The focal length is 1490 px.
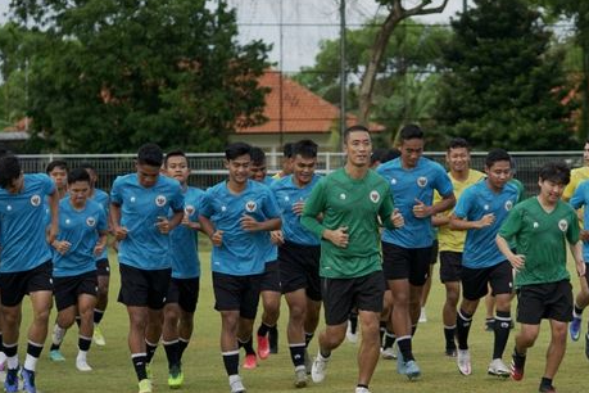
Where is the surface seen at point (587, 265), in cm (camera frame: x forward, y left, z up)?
(1405, -277, -65)

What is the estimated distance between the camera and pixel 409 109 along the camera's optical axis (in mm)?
54238

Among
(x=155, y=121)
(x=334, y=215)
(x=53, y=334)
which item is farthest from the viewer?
(x=155, y=121)

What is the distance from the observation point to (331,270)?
1164cm

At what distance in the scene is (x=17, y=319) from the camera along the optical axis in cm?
1241

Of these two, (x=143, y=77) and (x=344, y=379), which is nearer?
(x=344, y=379)

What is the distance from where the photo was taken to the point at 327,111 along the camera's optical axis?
2008 inches

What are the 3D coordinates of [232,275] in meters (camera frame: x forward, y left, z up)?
(12.46, 0.51, -0.66)

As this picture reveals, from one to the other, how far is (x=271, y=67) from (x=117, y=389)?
35567 mm

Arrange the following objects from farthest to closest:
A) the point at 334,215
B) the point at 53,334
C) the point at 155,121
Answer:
1. the point at 155,121
2. the point at 53,334
3. the point at 334,215

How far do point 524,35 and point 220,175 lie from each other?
13513mm

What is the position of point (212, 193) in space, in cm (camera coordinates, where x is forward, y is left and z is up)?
(1255, 69, 3)

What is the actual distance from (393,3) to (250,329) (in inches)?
1326

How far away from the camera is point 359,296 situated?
11.6 m

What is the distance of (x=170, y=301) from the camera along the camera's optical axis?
43.2 ft

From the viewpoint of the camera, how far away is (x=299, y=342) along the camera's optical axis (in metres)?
13.0

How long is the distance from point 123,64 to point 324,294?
116 ft

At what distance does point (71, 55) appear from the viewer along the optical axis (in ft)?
151

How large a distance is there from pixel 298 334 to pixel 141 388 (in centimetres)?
183

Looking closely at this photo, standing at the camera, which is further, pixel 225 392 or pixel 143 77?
pixel 143 77

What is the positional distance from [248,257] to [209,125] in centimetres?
3465

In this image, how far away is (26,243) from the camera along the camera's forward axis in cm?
1231
